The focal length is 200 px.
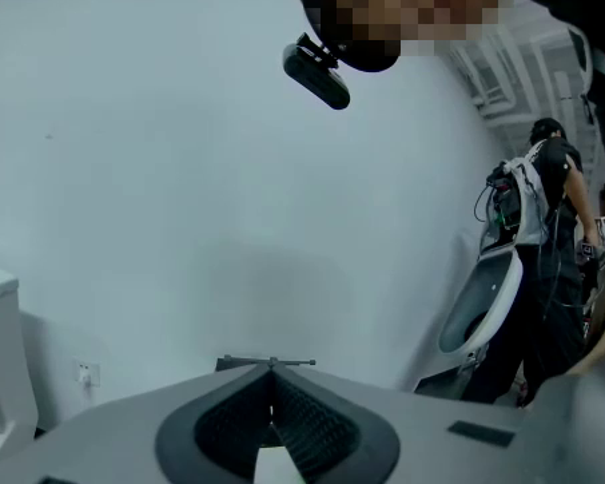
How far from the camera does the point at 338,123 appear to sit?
0.632 meters

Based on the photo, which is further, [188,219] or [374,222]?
[374,222]

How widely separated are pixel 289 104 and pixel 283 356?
0.765 meters

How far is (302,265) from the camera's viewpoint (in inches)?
23.05

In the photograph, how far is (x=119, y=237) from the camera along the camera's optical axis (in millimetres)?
352

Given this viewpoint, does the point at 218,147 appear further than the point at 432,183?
No

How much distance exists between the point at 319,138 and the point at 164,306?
2.113 ft

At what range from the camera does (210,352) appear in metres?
0.464

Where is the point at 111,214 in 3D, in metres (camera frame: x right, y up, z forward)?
(-0.431, 0.079, 0.341)

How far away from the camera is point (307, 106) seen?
577mm

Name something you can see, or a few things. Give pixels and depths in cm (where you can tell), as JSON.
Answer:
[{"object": "person", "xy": [541, 264]}, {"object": "pale wall", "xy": [140, 157], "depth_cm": 36.9}]

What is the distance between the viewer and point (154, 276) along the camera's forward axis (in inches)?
15.53

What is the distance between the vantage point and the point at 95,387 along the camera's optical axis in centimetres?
29.1

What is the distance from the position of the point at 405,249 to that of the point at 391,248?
91mm

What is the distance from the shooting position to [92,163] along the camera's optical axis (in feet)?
1.020

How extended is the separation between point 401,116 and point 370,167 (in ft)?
1.160

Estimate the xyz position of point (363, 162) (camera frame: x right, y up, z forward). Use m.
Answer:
(0.214, 0.273, 0.685)

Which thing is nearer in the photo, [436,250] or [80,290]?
[80,290]
